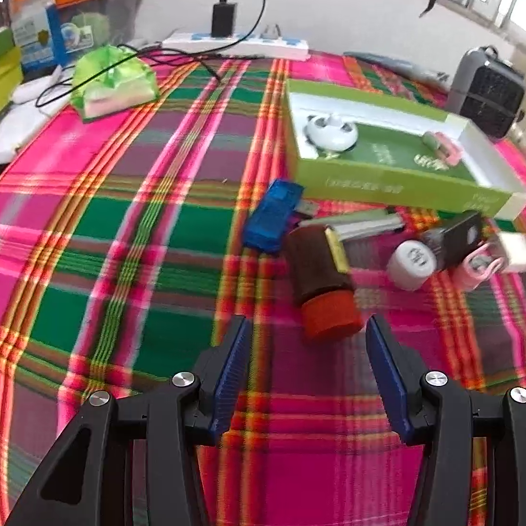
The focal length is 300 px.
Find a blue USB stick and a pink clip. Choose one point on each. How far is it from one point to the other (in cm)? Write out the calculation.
Blue USB stick: at (272, 215), depth ≈ 17.3 cm
Pink clip: at (477, 268), depth ≈ 18.2 cm
Gap in the image plane ≈ 14.4 cm
Depth gap = 18.2 − 17.3 = 0.9 cm
Distance = √(gap in the image plane² + depth gap²) = √(14.4² + 0.9²) = 14.4 cm
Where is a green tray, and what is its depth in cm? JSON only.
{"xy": [399, 189], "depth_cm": 20.8}
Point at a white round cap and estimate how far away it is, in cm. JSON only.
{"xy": [413, 261], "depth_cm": 16.8}
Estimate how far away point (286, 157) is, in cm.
23.3
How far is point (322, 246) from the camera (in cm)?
15.0
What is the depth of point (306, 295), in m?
0.137
